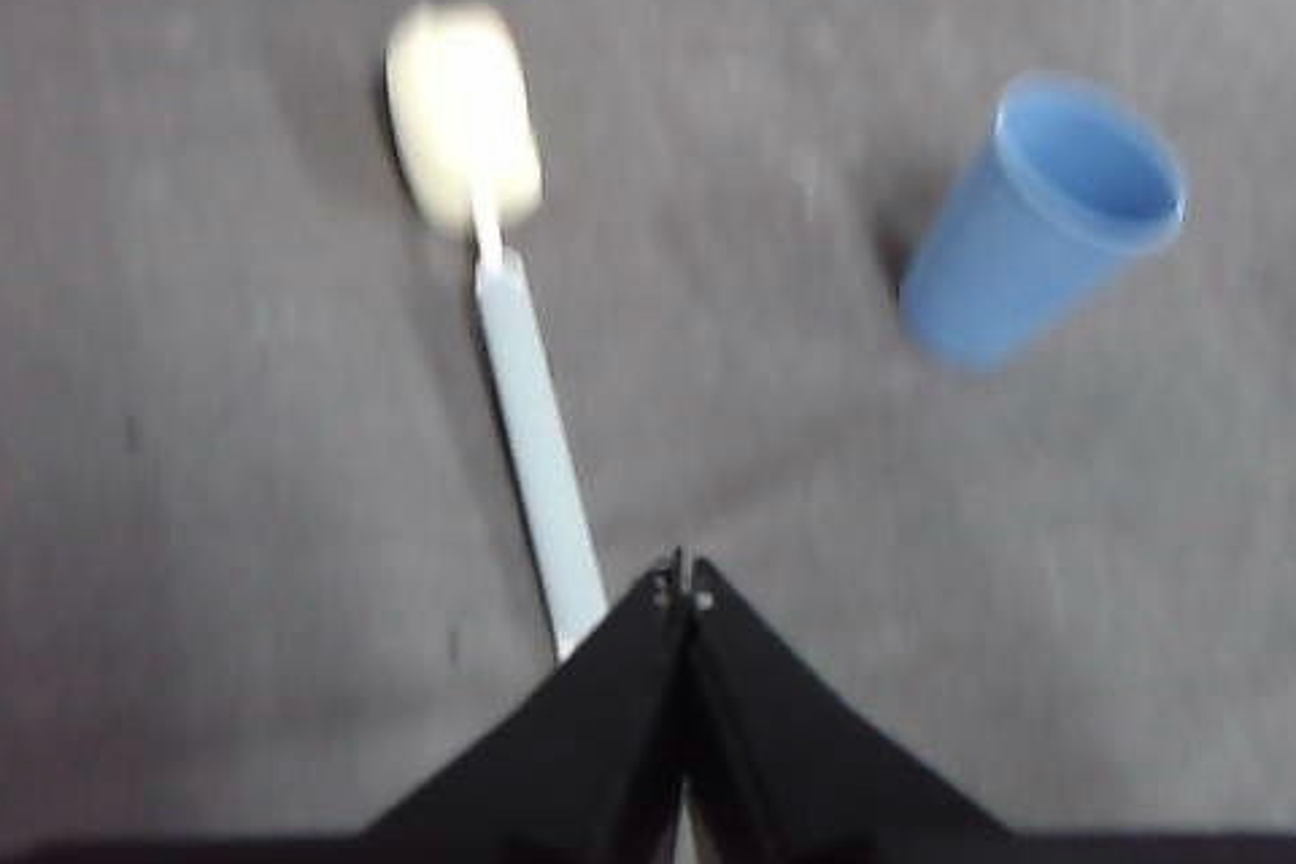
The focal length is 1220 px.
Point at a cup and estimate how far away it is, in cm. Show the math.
Position in the image: (1040, 225)
Endpoints: (970, 365), (1120, 112)
Size in pixels = √((1120 - 970)² + (365 - 112)²) = 294 px
Actual size ≈ 12.1 cm
Depth = focal length × actual size / size in pixels = 1220 × 12.1 / 294 = 50.2 cm
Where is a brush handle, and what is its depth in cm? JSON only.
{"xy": [541, 449], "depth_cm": 41.9}
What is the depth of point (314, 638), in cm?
36.8
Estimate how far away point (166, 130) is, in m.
0.462
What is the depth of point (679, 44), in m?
0.598
